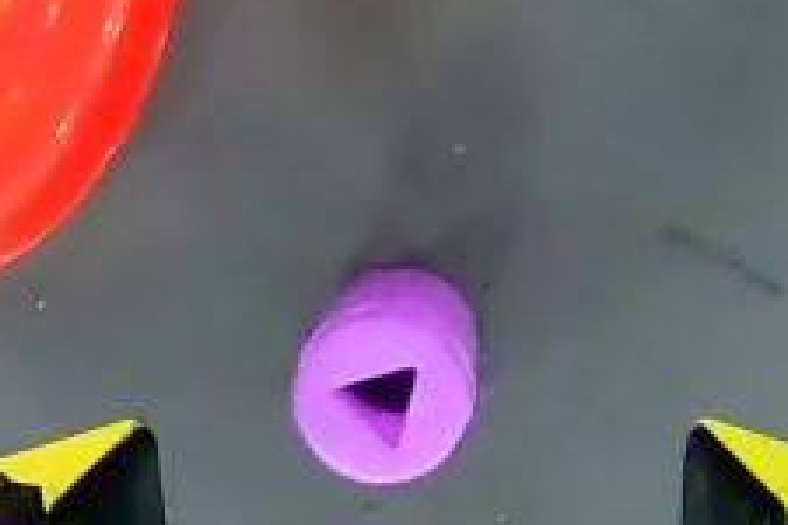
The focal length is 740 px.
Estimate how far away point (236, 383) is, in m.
0.173
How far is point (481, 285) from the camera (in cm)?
17.4
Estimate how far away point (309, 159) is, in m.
0.175
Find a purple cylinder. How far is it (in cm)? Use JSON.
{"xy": [390, 365], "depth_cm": 11.9}
